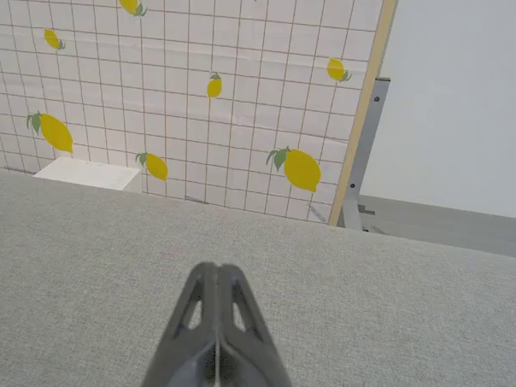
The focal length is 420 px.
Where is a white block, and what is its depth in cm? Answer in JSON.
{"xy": [101, 174], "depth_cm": 98.3}
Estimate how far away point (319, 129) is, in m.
0.854
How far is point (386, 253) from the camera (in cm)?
39.8
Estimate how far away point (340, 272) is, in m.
0.362
